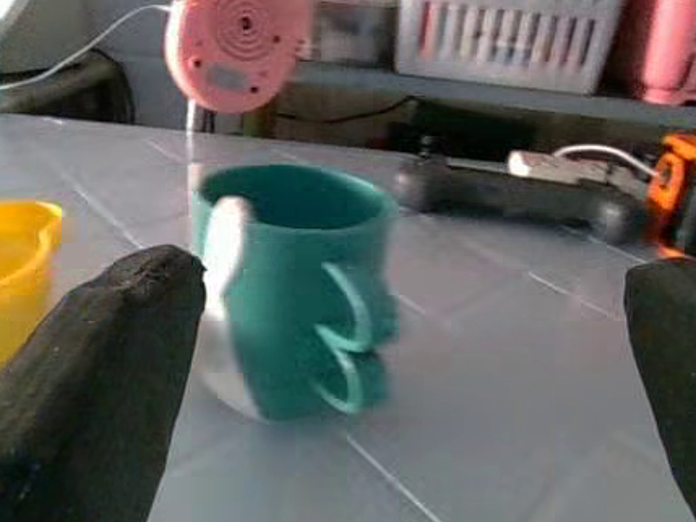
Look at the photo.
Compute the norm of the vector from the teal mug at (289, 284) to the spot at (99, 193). Measured point to point, the teal mug at (289, 284) and the spot at (99, 193) are 33.1 cm apart.
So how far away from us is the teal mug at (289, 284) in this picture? The teal mug at (289, 284) lies at roughly 24.0 cm from the camera.
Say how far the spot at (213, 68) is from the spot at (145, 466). The vector from the spot at (213, 68) to the spot at (145, 466) has a length of 59.8 cm.
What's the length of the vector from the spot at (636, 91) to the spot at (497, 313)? The 3D distance between the spot at (636, 91) and the spot at (497, 313) comes to 44.5 cm.
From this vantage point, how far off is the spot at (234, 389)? The spot at (234, 389) is at a depth of 27.0 cm.
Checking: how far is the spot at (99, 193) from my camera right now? The range from the camera to the spot at (99, 193) is 51.5 cm.
